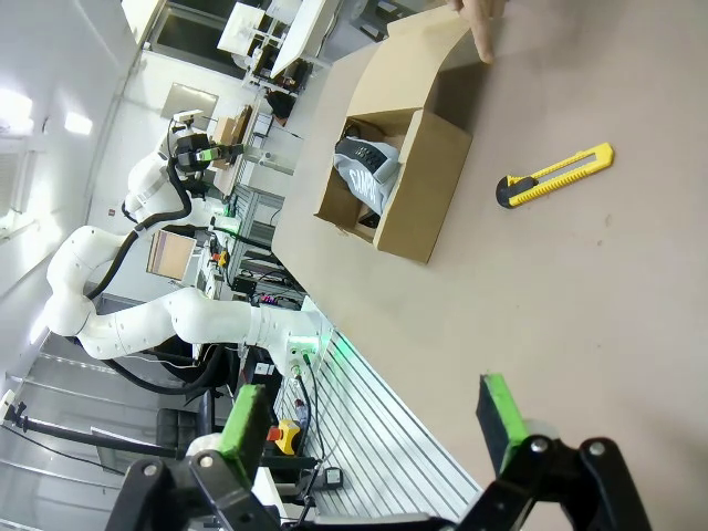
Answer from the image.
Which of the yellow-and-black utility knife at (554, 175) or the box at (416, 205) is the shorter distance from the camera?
the yellow-and-black utility knife
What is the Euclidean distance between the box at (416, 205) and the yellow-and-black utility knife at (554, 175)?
7 inches
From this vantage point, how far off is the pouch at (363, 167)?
20 inches
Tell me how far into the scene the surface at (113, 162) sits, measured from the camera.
201 inches
